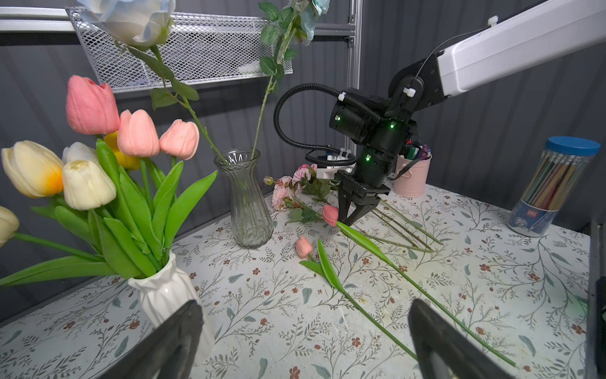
the surface at (x=432, y=92) vs the surface at (x=372, y=195), which is further away The surface at (x=372, y=195).
What distance is there between the surface at (x=316, y=268) and the surface at (x=372, y=195)? Approximately 20.1 centimetres.
Need to know the nearer one: the surface at (x=540, y=148) or the surface at (x=435, y=157). The surface at (x=540, y=148).
Find the distance between the surface at (x=211, y=308) and the camera. Approximately 40.3 centimetres.
